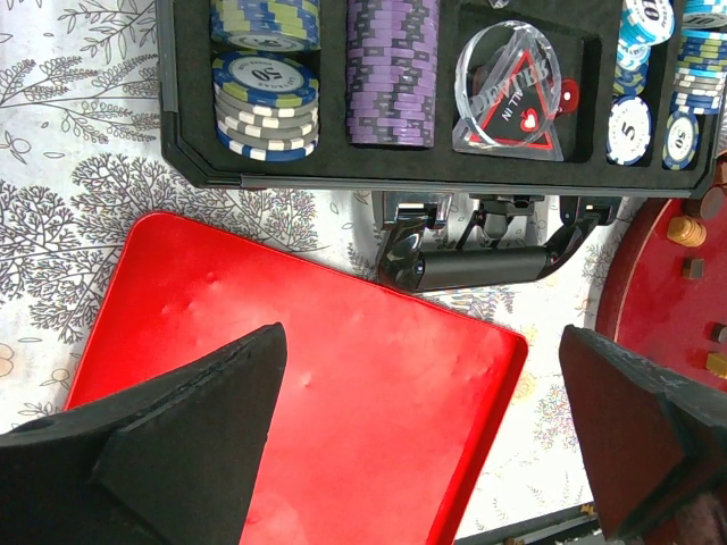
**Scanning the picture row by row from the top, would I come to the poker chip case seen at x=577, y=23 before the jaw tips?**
Yes.

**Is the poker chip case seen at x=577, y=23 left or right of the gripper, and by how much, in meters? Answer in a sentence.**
The arm's lateral step to align the jaws with the poker chip case seen at x=577, y=23 is 0.078 meters right.

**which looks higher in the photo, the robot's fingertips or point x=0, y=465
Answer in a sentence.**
In the photo, the robot's fingertips appear higher than point x=0, y=465.

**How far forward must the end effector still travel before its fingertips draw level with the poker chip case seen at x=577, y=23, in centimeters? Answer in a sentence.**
In the gripper's forward direction, the gap from the tips to the poker chip case seen at x=577, y=23 measures 18.1 centimeters.

